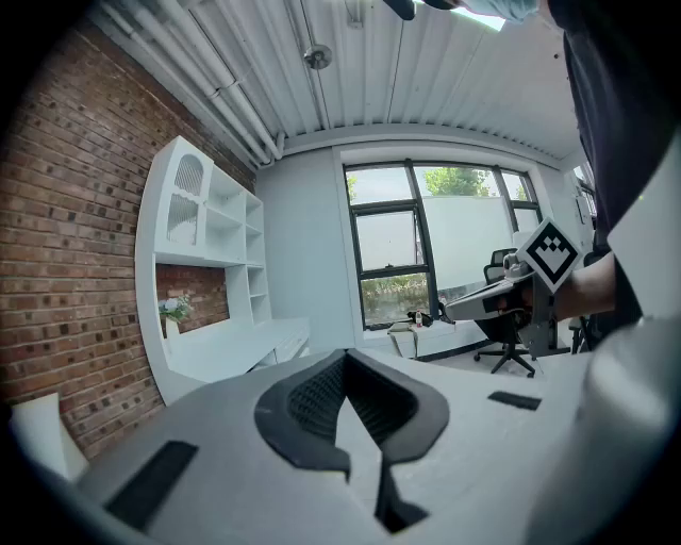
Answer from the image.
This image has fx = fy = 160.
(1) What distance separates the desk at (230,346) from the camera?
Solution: 75.8 centimeters
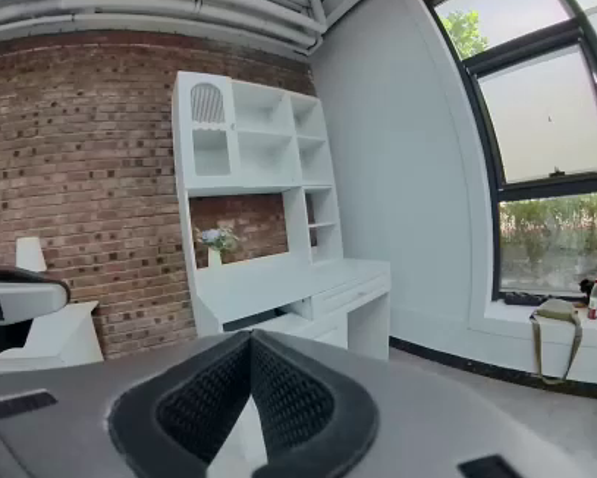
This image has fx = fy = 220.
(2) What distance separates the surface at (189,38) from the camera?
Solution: 115.2 centimeters
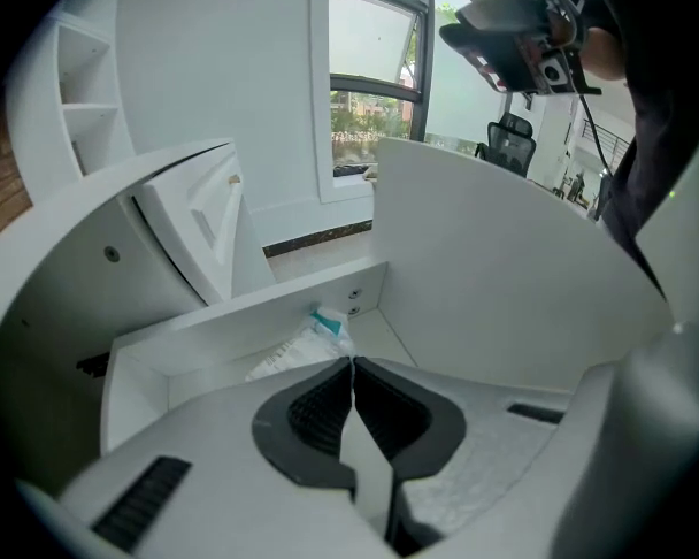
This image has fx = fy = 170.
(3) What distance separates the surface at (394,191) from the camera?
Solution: 12.7 centimeters
